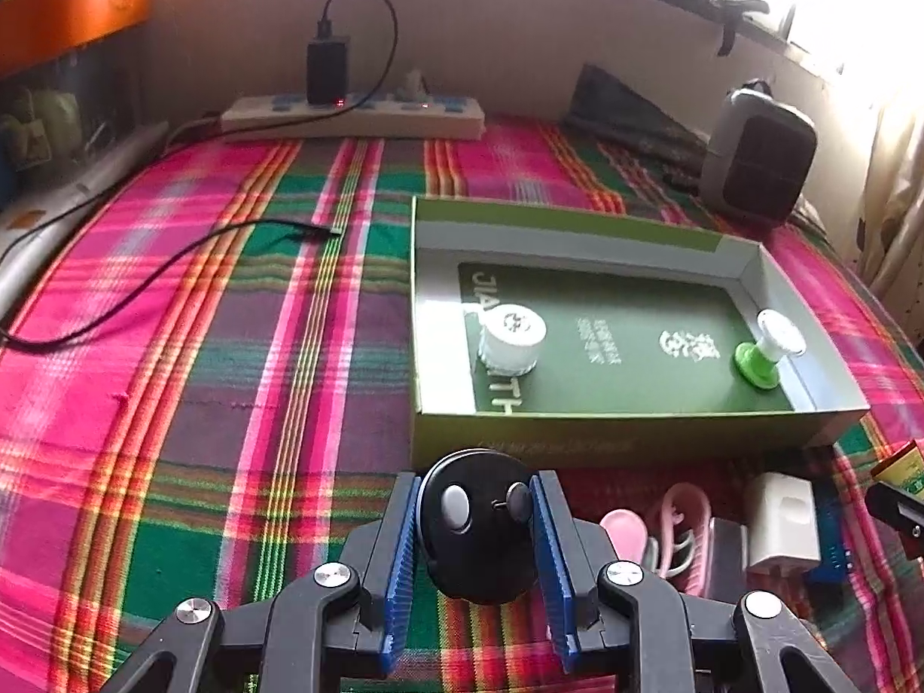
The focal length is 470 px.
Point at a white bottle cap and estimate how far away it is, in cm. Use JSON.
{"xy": [512, 331], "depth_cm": 19.6}
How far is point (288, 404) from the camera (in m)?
0.180
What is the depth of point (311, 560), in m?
0.138
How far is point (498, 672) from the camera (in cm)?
12.2
